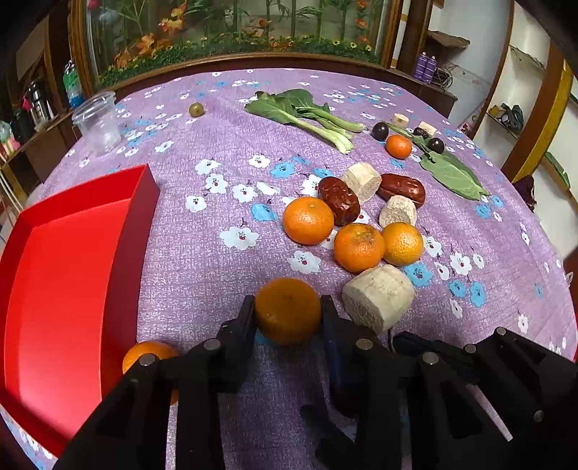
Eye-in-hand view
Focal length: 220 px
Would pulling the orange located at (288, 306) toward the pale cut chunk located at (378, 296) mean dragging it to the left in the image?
no
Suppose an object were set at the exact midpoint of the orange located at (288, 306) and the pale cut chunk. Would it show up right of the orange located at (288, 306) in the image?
yes
